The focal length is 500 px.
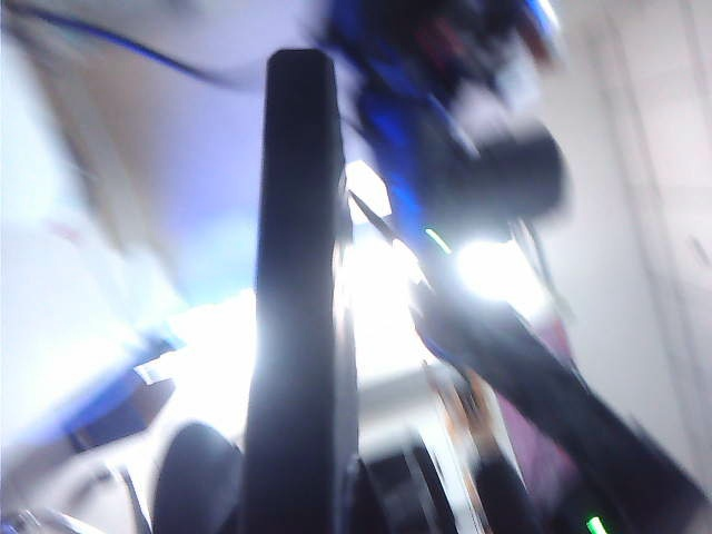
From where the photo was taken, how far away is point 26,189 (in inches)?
13.36

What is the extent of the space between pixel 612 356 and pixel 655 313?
394mm

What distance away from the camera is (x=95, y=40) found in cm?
52.1

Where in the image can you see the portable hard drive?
(295, 279)

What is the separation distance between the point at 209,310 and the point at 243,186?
216mm

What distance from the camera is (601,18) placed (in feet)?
9.166

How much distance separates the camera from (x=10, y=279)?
0.379 meters

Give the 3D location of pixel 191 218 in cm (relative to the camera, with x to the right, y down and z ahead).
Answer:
(-18.6, -5.3, 54.3)

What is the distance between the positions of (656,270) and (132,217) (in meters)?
3.415

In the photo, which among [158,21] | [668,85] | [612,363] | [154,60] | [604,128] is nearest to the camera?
[154,60]

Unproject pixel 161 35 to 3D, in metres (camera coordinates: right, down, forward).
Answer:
(-0.244, -0.280, 0.609)

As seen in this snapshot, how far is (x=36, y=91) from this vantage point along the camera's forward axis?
392 mm

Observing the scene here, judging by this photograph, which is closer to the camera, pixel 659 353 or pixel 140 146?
pixel 140 146

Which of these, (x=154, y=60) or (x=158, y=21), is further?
(x=158, y=21)

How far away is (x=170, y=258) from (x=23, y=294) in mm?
170

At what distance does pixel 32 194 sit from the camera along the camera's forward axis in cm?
34.6

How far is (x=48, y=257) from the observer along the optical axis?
0.434 m

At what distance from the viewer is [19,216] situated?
32.3cm
